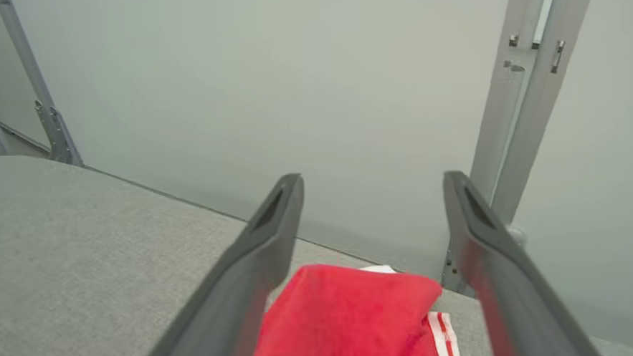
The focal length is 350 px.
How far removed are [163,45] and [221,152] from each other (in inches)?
8.14

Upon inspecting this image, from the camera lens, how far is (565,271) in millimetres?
478

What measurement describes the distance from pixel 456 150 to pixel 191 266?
34.5 cm

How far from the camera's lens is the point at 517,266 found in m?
0.07

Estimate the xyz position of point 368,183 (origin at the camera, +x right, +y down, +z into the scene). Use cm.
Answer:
(8.2, 0.9, 55.7)

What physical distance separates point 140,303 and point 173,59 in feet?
1.53

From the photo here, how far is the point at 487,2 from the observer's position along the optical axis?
1.161ft

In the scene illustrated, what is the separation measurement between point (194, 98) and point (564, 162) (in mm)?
584

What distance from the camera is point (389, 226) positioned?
1.910 ft

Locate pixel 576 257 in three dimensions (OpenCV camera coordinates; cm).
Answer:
(36.3, 11.3, 46.0)

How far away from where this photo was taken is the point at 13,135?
948 mm

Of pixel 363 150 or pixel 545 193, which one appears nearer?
pixel 545 193

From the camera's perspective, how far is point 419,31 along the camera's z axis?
1.322ft

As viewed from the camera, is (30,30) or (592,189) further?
(30,30)

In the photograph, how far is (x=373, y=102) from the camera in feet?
1.57

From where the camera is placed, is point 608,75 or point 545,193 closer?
point 608,75

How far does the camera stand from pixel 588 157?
387 mm
